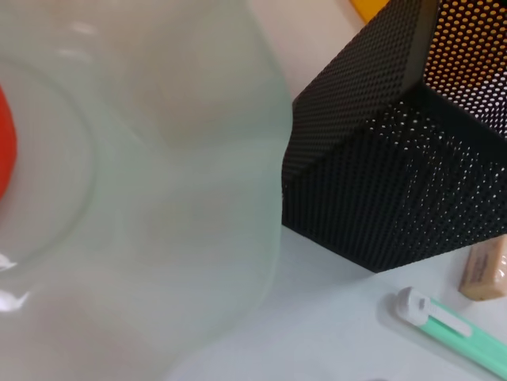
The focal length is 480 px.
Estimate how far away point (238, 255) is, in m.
0.161
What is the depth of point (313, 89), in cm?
23.3
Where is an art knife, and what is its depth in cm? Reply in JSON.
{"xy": [451, 325], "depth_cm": 23.0}
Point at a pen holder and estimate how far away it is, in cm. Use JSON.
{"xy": [396, 182], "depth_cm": 17.1}
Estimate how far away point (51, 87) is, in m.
0.206
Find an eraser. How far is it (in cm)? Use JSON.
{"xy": [486, 270], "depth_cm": 24.8}
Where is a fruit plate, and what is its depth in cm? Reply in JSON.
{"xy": [197, 198], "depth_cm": 18.6}
